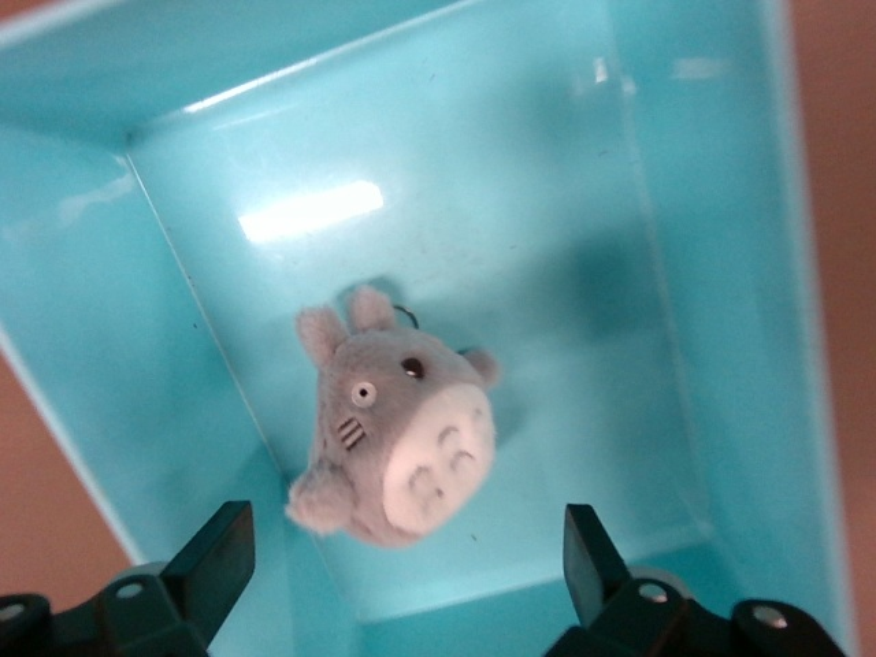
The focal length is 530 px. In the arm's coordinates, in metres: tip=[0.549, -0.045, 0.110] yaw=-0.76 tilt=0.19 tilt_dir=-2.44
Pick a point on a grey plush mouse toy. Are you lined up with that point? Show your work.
Grey plush mouse toy: pixel (403, 451)
Going straight down, the gripper lands at: (417, 466)
Offset right in the image ≈ -0.005 m
Offset up in the image ≈ 0.006 m
Image right, in the arm's axes = (cos(yaw), sin(yaw)) = (cos(-0.76), sin(-0.76)) = (0.725, -0.689)
Image up, in the arm's axes = (-sin(yaw), cos(yaw)) = (0.689, 0.725)
Move = offset right × image right + offset up × image up = -0.005 × (0.725, -0.689) + 0.006 × (0.689, 0.725) = (0.001, 0.008) m
Goal = tip + move = (0.549, -0.045) + (0.001, 0.008) = (0.550, -0.037) m
Distance to move = √(0.001² + 0.008²) = 0.008 m
Lined up (within 0.02 m)? 0.008 < 0.02, so yes
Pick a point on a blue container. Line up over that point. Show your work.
Blue container: pixel (564, 177)
Going straight down, the gripper lands at: (417, 466)
Offset right in the image ≈ 0.066 m
Offset up in the image ≈ 0.107 m
Image right, in the arm's axes = (cos(yaw), sin(yaw)) = (cos(-0.76), sin(-0.76)) = (0.725, -0.689)
Image up, in the arm's axes = (-sin(yaw), cos(yaw)) = (0.689, 0.725)
Move = offset right × image right + offset up × image up = 0.066 × (0.725, -0.689) + 0.107 × (0.689, 0.725) = (0.122, 0.032) m
Goal = tip + move = (0.549, -0.045) + (0.122, 0.032) = (0.671, -0.013) m
Distance to move = √(0.122² + 0.032²) = 0.126 m
Lined up already (within 0.02 m)? 0.126 ≥ 0.02, so no
